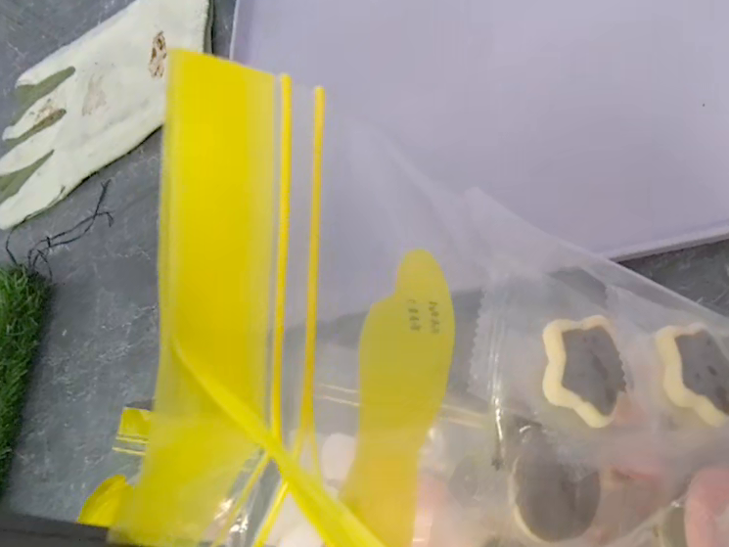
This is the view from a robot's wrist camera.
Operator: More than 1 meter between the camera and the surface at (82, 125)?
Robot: Nope
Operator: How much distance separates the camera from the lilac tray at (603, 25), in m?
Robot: 0.317 meters from the camera.
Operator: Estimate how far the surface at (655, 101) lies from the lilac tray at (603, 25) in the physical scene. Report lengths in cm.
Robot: My estimate is 5.2 centimeters.
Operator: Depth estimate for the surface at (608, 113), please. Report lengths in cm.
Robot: Maybe 30.0 centimeters.
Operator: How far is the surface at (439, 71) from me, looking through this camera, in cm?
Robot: Estimated at 37.9 centimeters.
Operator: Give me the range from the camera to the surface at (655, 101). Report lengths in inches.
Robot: I'd say 11.3 inches.
